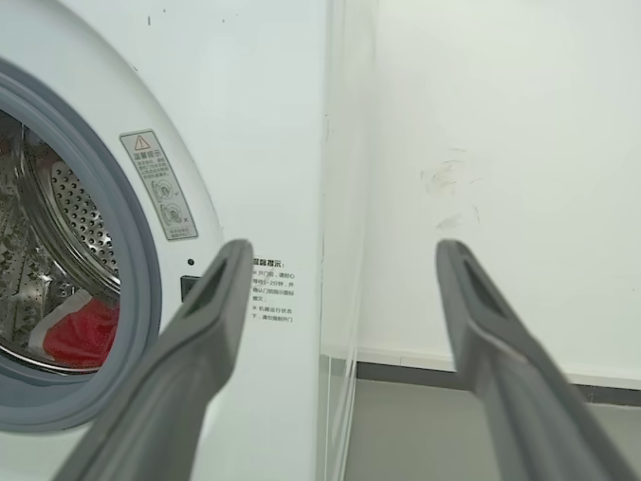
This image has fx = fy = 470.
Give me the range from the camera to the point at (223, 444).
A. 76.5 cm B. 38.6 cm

B

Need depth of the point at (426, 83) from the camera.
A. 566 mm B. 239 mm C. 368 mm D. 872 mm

D

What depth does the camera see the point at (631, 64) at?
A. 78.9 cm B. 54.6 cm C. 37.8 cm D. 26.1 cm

A

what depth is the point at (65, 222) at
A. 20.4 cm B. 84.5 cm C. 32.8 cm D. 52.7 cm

B

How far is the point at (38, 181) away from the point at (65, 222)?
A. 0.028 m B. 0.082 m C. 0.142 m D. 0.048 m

B

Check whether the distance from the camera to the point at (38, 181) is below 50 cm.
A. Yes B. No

B

